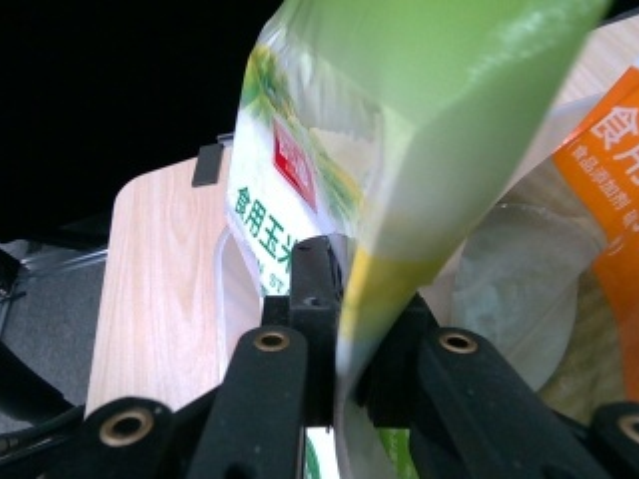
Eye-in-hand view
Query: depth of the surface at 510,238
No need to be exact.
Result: 0.18m.
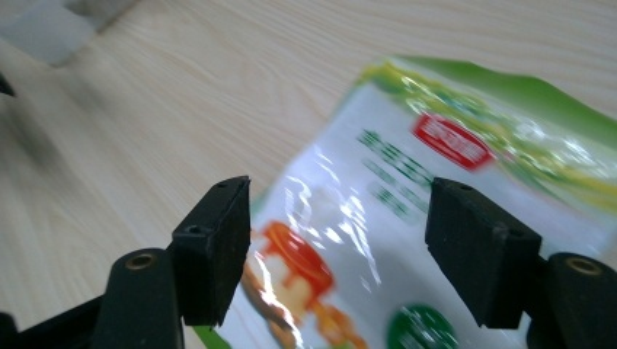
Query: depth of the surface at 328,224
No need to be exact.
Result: 0.13m.
